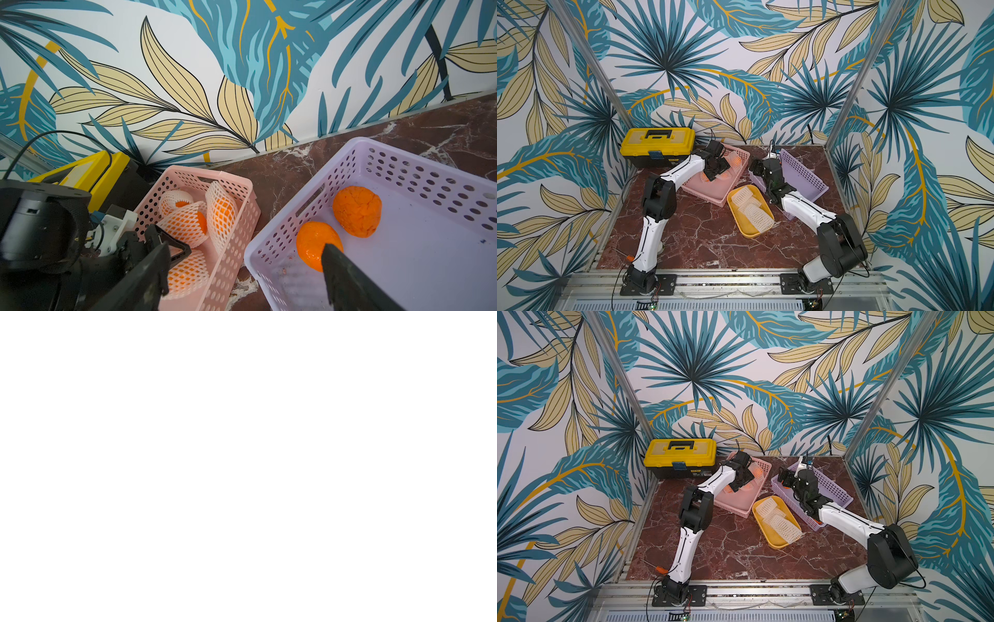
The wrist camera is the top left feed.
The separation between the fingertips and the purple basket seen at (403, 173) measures 28.7 cm.
